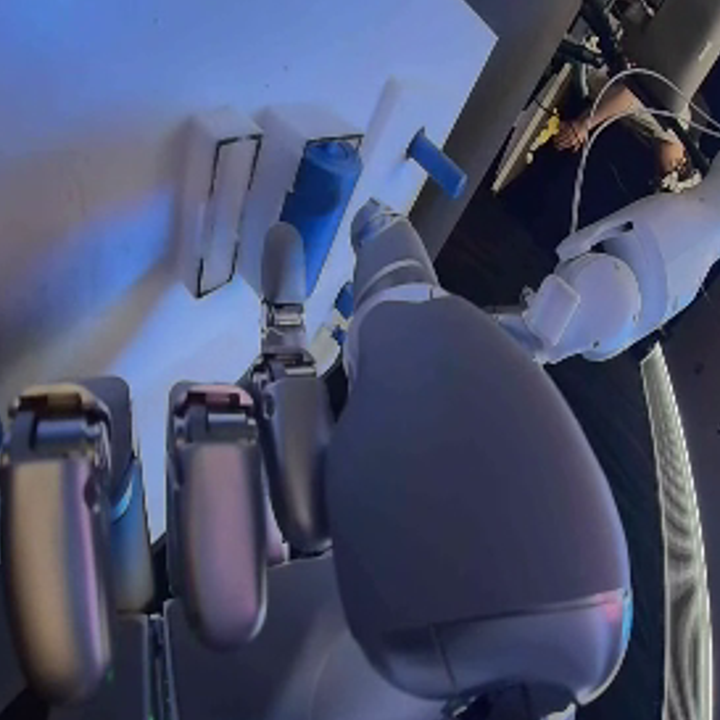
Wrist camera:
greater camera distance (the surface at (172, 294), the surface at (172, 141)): The surface at (172, 294)
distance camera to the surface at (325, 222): 13.5 cm
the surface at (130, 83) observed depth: 6.6 cm
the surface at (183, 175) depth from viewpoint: 9.9 cm
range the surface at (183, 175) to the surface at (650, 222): 40.9 cm
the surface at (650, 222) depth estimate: 28.7 cm
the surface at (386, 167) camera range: 21.1 cm
